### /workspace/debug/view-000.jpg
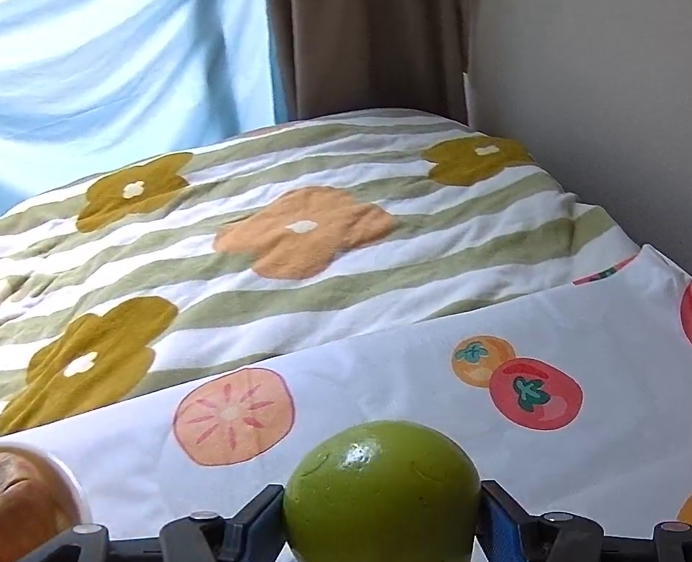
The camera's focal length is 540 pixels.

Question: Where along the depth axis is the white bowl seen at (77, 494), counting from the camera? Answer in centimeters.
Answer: 24.8 cm.

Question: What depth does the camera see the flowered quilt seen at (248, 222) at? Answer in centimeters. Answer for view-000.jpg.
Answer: 91.9 cm.

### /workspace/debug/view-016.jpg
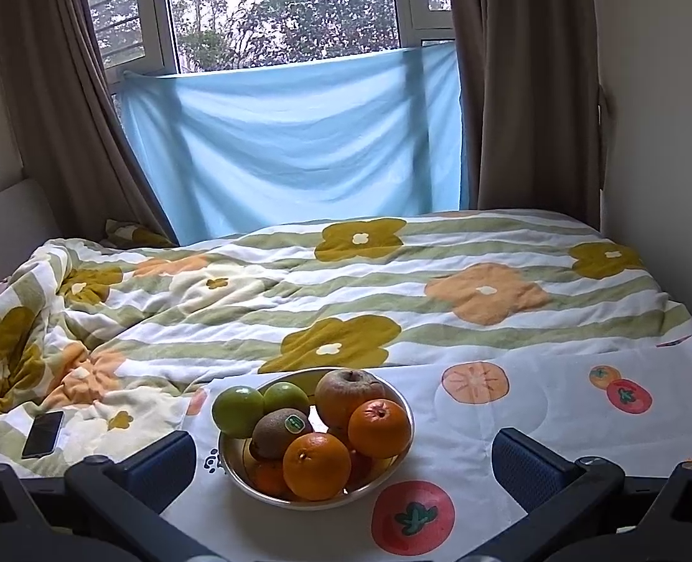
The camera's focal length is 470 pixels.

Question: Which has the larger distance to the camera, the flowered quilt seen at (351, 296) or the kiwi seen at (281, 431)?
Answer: The flowered quilt.

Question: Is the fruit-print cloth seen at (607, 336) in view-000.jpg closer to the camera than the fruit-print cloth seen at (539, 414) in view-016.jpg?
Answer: Yes.

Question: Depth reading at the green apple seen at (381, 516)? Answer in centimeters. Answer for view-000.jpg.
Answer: 11.4 cm.

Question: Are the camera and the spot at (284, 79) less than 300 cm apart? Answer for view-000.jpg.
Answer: Yes.

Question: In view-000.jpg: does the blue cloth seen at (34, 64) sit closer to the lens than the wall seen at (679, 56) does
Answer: No.

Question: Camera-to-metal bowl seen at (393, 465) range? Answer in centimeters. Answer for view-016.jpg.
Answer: 39.4 cm.

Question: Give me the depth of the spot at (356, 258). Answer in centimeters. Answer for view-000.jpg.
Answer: 80.4 cm.

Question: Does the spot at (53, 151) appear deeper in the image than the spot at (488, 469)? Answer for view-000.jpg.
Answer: Yes.

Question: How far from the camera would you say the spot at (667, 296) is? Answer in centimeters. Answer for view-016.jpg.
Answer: 90.8 cm.

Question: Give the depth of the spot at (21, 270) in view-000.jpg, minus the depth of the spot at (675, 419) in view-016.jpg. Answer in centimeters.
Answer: 50.9 cm.

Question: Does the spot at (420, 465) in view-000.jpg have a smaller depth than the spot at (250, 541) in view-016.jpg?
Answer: Yes.

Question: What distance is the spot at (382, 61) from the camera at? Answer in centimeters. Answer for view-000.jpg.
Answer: 141.1 cm.

